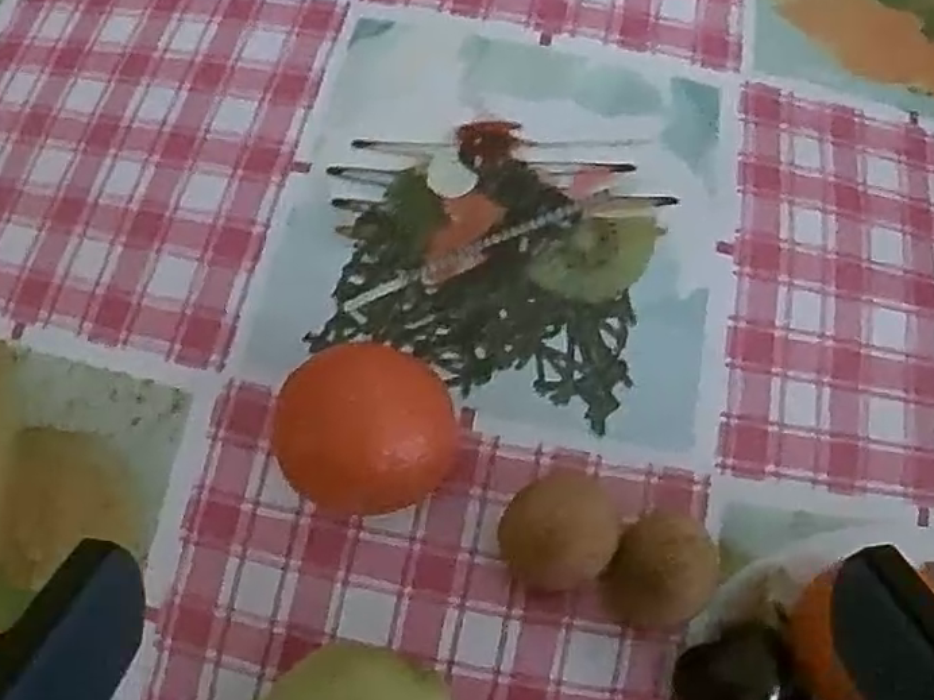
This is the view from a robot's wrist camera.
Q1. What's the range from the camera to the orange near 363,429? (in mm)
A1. 161

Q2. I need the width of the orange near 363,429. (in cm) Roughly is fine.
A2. 4

